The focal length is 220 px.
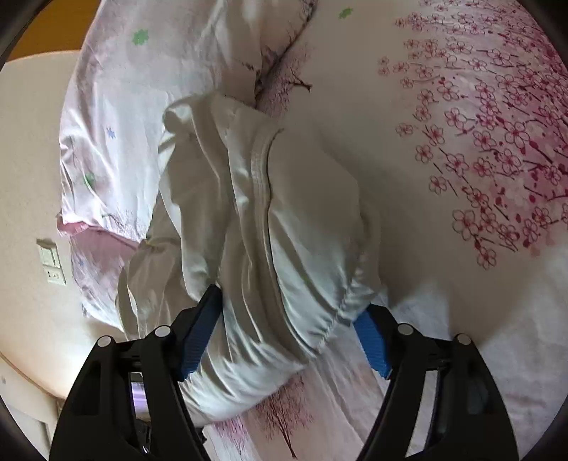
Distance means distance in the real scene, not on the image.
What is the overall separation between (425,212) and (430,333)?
6.1cm

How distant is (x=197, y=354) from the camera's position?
0.237 feet

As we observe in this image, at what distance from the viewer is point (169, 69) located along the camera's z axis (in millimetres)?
187

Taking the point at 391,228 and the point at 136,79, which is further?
the point at 136,79

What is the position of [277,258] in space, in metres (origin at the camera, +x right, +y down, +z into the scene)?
(-0.002, 0.011, 0.085)

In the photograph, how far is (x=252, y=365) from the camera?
94mm

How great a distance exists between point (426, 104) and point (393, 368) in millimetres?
130

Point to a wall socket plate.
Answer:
[51,262]

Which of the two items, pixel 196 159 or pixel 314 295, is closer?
pixel 314 295

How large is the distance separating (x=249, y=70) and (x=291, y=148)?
0.792ft

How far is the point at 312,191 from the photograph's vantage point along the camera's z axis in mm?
84

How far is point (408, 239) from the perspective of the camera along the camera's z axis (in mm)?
100

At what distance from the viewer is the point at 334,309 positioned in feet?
0.267

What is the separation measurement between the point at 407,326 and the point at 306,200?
65mm

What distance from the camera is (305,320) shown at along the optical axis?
8.4cm

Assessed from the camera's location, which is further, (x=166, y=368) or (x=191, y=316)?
(x=191, y=316)

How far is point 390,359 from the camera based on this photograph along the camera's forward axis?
60 mm

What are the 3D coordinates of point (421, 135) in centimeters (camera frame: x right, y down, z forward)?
(7.5, -5.2, 9.4)
